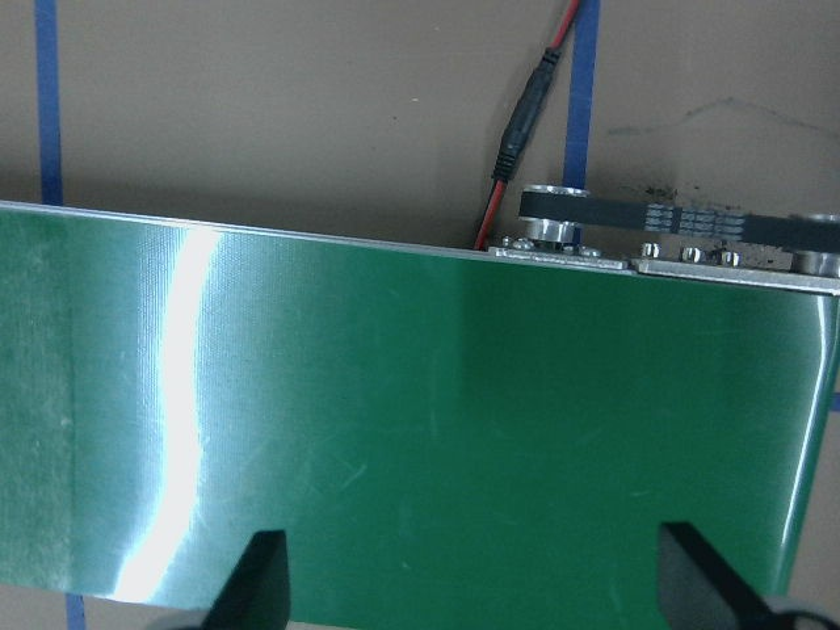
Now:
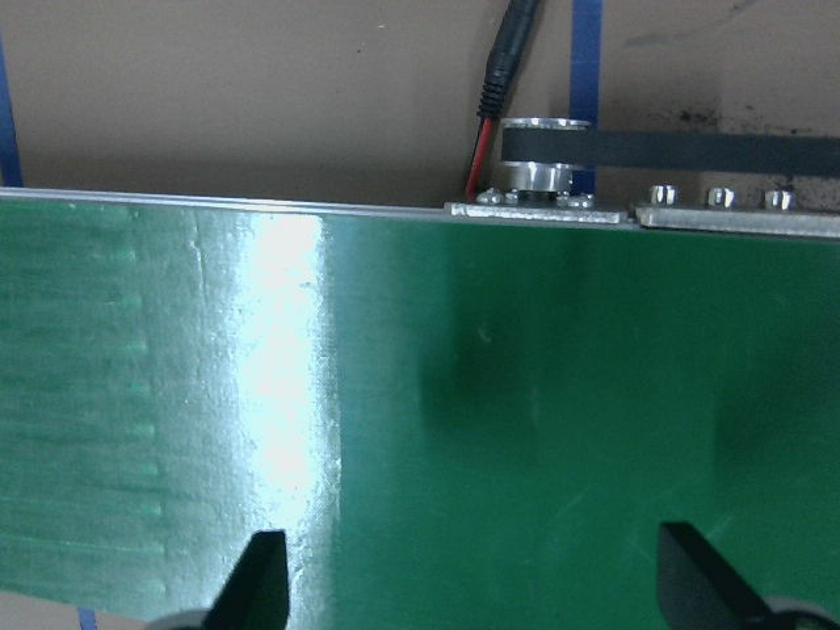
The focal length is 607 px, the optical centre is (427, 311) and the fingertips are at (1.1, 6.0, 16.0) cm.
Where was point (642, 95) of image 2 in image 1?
[618, 172]
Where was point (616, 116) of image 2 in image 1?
[597, 186]
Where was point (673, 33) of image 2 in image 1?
[644, 128]
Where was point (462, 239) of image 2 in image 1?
[500, 275]
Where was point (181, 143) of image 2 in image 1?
[223, 181]
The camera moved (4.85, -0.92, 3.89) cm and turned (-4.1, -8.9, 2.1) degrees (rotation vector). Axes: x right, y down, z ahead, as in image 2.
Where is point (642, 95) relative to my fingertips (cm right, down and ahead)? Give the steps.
Same point in image 1: (618, 172)
Lens distortion: small
With the camera's turn undone = (618, 172) rotated by (4.1, 8.9, -2.1) degrees = (726, 105)
Parallax in x = 726 − 642 = 84 px
Pixels from centre = 726 − 427 = 299 px
Depth = (focal length × move right − pixels from centre × move ahead) / parallax = (607 × 4.85 − 299 × 3.89) / 84 = (2943.95 − 1163.11) / 84 = 1780.84 / 84 = 21.2 cm
Right of the camera = (x − centre x) × depth / focal length = (642 − 427) × 21.2 / 607 = 7.5 cm
Down from the camera = (y − centre y) × depth / focal length = (95 − 311) × 21.2 / 607 = -7.5 cm
Offset = (right, down, depth) − fingertips = (7.5, -7.5, 21.2) − (1.1, 6.0, 16.0) = (6.4, -13.5, 5.2) cm
If I closed now, would that point be between the fingertips? no
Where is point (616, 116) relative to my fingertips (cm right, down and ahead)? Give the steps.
Same point in image 1: (597, 186)
Lens distortion: small
With the camera's turn undone = (597, 186) rotated by (4.1, 8.9, -2.1) degrees = (703, 123)
Parallax in x = 703 − 616 = 87 px
Pixels from centre = 703 − 427 = 276 px
Depth = (focal length × move right − pixels from centre × move ahead) / parallax = (607 × 4.85 − 276 × 3.89) / 87 = (2943.95 − 1073.64) / 87 = 1870.31 / 87 = 21.5 cm
Right of the camera = (x − centre x) × depth / focal length = (616 − 427) × 21.5 / 607 = 6.7 cm
Down from the camera = (y − centre y) × depth / focal length = (116 − 311) × 21.5 / 607 = -6.9 cm
Offset = (right, down, depth) − fingertips = (6.7, -6.9, 21.5) − (1.1, 6.0, 16.0) = (5.6, -12.9, 5.5) cm
If I closed now, would that point be between the fingertips? no
